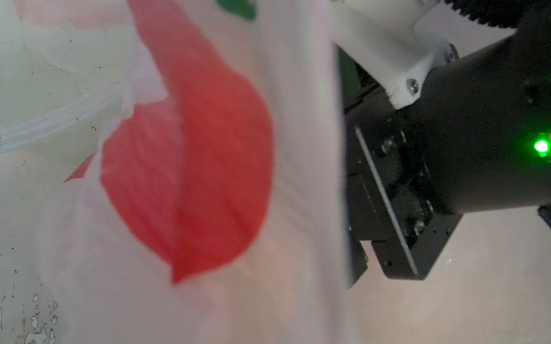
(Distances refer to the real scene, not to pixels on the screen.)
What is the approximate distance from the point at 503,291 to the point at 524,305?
0.057ft

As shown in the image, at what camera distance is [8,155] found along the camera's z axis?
23.4 cm

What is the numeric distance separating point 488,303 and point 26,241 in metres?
0.355

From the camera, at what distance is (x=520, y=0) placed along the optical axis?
0.117m

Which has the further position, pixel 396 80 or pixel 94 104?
pixel 94 104

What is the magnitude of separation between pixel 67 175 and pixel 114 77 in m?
0.088

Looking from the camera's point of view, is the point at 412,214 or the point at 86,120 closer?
the point at 412,214

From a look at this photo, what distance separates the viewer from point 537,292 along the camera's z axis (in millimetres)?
272

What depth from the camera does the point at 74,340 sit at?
198 millimetres

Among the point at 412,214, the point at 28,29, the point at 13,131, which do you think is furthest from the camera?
the point at 28,29

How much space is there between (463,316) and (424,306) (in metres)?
0.030

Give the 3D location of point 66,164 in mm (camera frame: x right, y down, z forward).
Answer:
(-169, -5, 239)

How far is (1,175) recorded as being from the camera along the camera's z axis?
0.228m

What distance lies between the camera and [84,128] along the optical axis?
251 millimetres

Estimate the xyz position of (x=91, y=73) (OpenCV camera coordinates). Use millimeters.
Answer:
(-160, -78, 266)

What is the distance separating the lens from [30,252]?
0.215m

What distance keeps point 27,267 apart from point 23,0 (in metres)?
0.226

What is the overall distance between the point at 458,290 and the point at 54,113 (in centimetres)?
34.9

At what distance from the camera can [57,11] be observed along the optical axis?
11.00 inches

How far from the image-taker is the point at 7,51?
0.260m

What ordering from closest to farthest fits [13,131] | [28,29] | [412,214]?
[412,214], [13,131], [28,29]

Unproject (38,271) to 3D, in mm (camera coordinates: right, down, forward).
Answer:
(-176, 69, 212)

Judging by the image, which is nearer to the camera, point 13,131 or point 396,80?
point 396,80
